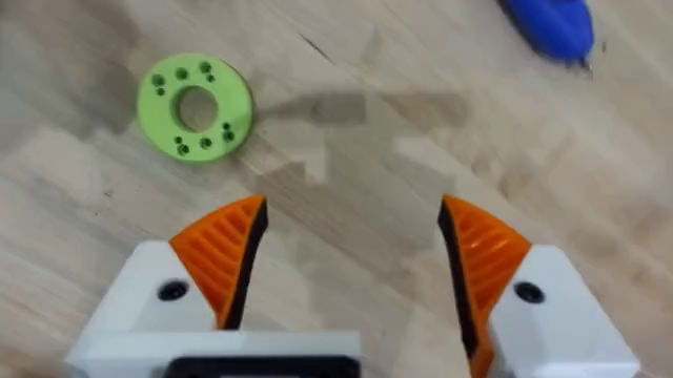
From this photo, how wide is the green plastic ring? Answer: Approximately 4 inches
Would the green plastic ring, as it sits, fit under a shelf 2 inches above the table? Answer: Yes
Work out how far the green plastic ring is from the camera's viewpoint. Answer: Approximately 12 inches
